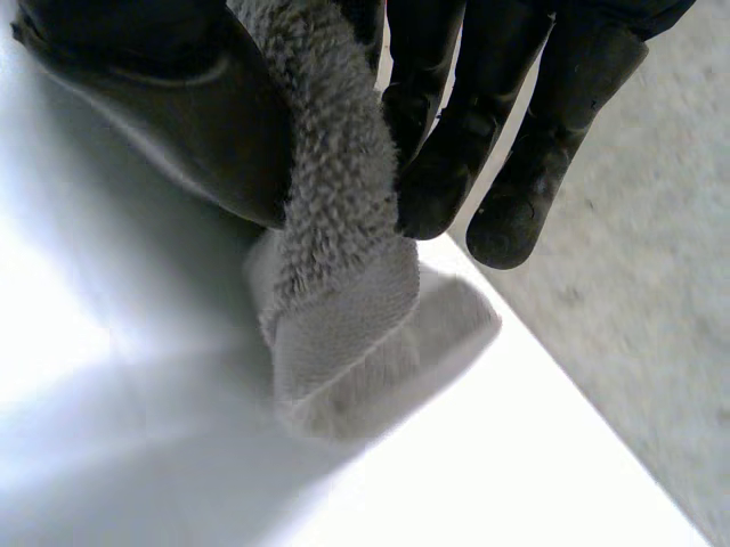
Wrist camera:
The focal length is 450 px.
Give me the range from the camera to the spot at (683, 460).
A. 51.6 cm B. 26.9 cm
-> A.
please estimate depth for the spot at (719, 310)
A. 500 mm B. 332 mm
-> A.
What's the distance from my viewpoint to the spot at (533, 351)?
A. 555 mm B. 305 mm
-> A.
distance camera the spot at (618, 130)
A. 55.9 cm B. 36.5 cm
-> A.
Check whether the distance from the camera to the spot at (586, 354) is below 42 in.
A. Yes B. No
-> A.
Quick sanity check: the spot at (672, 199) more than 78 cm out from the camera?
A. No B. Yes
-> A.
